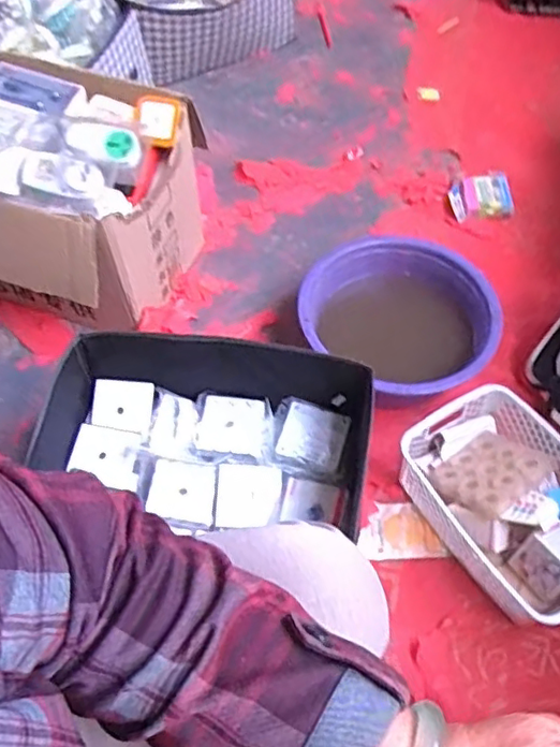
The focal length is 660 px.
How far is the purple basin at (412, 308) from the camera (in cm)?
102.2
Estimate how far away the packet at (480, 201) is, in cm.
121.2
